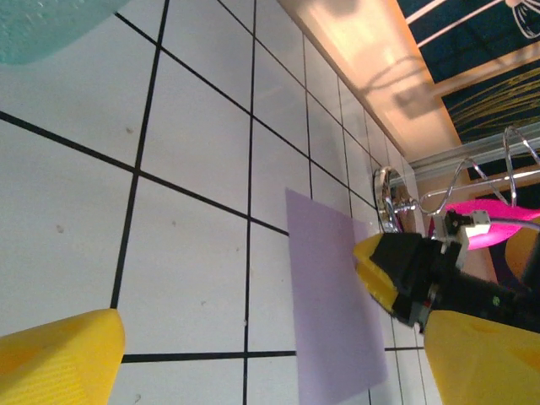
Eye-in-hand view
I'd like the distance from the camera to point column 135, row 185.
A. 192 mm
B. 300 mm
C. 123 mm
D. 469 mm
-> A
In this picture, how far from the camera is point column 401, row 106?
A. 663 mm
B. 1164 mm
-> A
does the camera sit more than 1000 mm from point column 405, row 190
A. Yes
B. No
-> B
Find the distance between point column 135, row 185 and point column 405, row 190.
A. 496 mm
B. 236 mm
-> A
